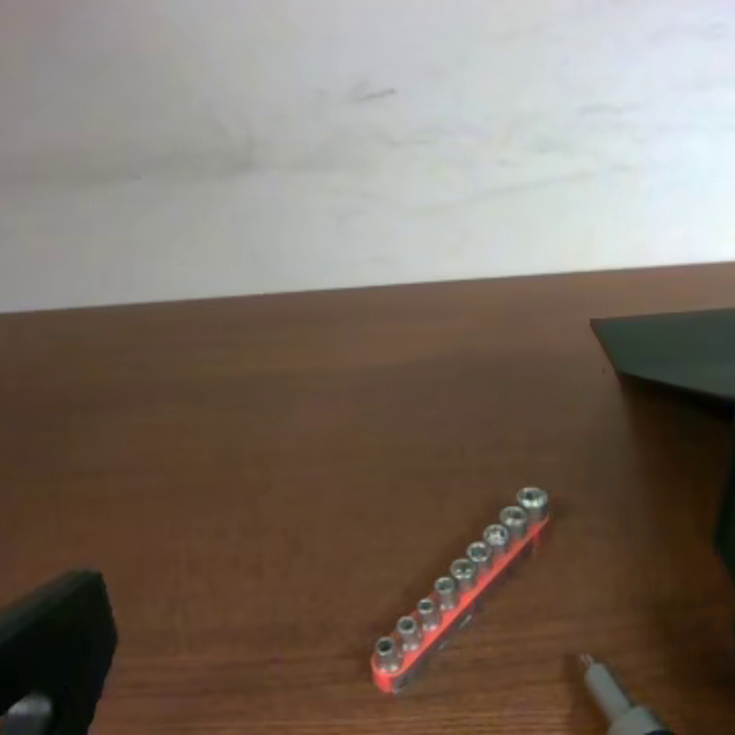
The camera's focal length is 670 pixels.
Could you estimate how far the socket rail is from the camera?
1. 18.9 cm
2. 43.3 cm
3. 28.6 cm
3

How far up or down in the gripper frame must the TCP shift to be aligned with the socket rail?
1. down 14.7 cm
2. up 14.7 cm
1

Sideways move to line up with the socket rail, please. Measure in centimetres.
Right 0.9 cm

